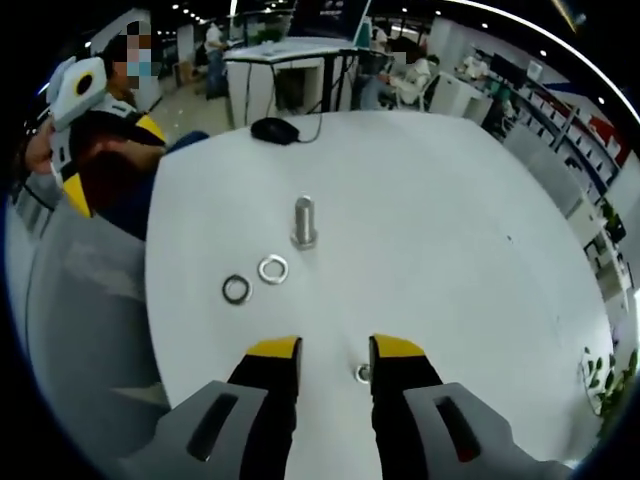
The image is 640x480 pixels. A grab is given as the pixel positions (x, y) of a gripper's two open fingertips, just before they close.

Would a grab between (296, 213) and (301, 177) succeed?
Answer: No

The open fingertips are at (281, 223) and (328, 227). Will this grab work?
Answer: Yes

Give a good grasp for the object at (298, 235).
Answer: [[280, 219], [329, 220]]

